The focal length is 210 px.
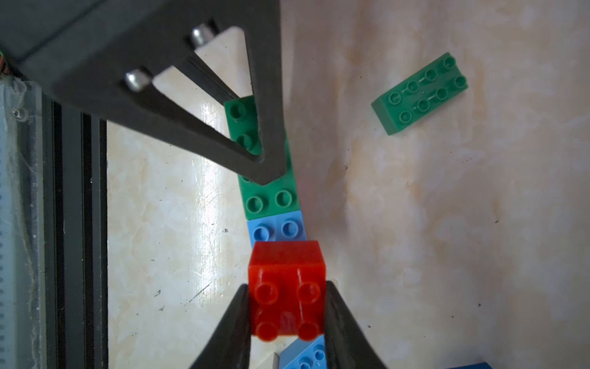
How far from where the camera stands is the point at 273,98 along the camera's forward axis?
0.250 feet

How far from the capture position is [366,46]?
18.6 cm

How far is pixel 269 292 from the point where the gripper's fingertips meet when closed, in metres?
0.016

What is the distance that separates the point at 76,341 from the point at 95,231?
0.334ft

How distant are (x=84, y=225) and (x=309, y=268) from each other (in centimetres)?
23.9

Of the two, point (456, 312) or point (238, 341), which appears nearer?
point (238, 341)

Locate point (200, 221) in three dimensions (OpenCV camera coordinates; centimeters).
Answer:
(-8.3, 3.7, 19.6)

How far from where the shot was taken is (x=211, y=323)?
0.648 ft

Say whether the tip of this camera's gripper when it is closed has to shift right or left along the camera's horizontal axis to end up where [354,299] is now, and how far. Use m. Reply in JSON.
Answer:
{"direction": "right", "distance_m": 0.061}

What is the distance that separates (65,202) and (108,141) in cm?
7.0

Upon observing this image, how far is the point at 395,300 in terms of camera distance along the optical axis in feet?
0.628

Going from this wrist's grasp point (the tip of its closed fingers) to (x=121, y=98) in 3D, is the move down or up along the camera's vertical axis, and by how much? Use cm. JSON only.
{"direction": "up", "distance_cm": 7.2}

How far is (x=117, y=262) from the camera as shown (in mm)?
201

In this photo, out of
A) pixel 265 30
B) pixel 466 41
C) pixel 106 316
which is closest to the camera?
pixel 265 30

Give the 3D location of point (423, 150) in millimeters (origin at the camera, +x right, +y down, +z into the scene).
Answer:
(123, -25, 187)

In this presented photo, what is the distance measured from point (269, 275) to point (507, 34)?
272 millimetres

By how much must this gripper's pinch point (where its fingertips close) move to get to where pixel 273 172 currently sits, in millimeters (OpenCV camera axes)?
(-8, -54, 7)

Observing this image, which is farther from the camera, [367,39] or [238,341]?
[367,39]

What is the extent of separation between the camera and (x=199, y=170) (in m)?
0.195

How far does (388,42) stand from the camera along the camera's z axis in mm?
186

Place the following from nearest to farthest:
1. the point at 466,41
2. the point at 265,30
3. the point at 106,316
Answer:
the point at 265,30, the point at 466,41, the point at 106,316

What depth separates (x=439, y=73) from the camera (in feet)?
0.550

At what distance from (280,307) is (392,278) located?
150 millimetres

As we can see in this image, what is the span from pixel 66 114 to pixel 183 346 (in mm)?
238

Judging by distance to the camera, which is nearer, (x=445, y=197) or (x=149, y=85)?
(x=149, y=85)

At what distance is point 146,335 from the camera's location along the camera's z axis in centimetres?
20.1

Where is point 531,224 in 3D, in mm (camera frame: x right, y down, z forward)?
(219, 38, 186)
